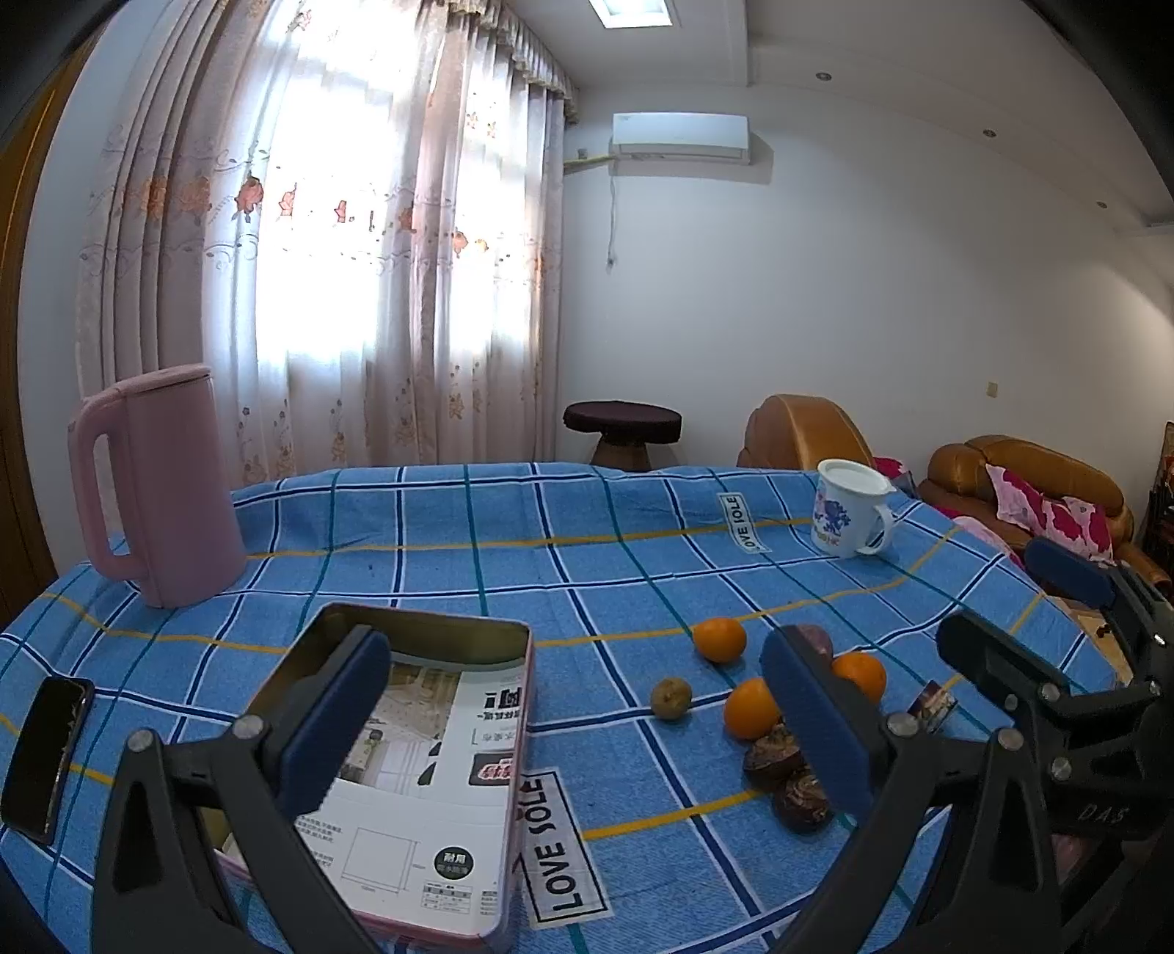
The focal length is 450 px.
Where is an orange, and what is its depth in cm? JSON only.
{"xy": [719, 641], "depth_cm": 30.4}
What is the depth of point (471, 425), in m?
1.887
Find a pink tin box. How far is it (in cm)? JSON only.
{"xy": [413, 833], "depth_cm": 16.8}
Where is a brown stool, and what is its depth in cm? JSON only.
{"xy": [625, 425], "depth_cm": 213.4}
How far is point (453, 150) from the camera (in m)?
1.275
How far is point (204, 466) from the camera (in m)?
0.313
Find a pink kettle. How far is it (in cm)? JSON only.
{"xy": [189, 544], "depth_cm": 30.1}
